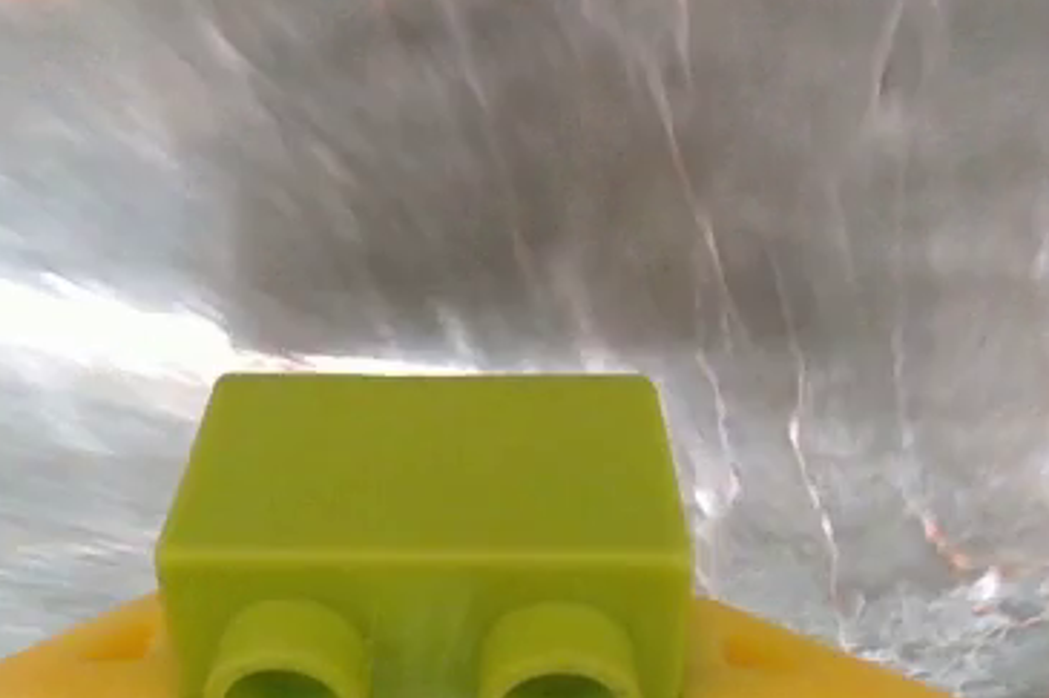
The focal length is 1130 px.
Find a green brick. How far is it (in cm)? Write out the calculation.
Position in the image: (426, 575)
Edge pixels: (176, 649), (682, 649)
Size in the image = 682 - 176 = 506 px
True size ~ 3.1 cm
Distance = focal length * true size / size in the image = 1130 * 3.1 / 506 = 6.9 cm
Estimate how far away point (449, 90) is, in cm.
11.0
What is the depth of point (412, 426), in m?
0.078
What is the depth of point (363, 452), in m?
0.076
